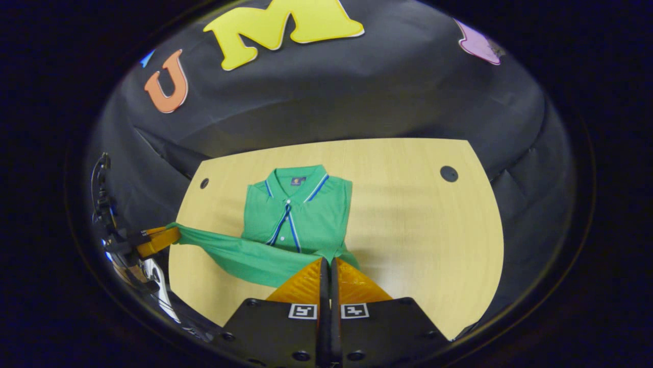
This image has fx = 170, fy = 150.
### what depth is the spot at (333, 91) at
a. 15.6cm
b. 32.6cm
b. 32.6cm

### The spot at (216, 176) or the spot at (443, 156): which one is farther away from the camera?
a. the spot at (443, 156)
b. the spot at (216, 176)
b. the spot at (216, 176)

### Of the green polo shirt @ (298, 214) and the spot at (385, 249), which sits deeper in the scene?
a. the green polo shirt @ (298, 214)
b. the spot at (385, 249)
a. the green polo shirt @ (298, 214)

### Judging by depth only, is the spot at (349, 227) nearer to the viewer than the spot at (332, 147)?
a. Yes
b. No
a. Yes

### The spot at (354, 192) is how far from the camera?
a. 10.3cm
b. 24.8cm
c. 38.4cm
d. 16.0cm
c. 38.4cm

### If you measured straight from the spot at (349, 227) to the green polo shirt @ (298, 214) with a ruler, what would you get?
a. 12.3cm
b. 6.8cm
a. 12.3cm

